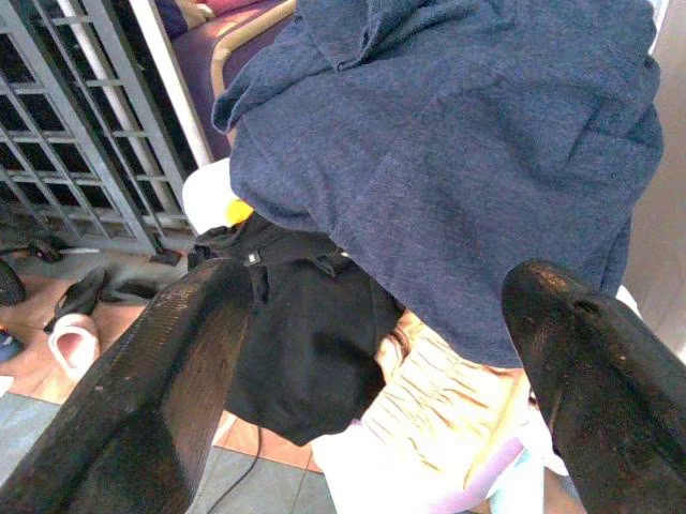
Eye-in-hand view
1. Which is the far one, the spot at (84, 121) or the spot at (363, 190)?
The spot at (84, 121)
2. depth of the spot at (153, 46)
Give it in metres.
About 0.988 metres
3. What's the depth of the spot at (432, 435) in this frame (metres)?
About 0.240 metres
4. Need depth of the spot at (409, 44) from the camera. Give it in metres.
About 0.199 metres
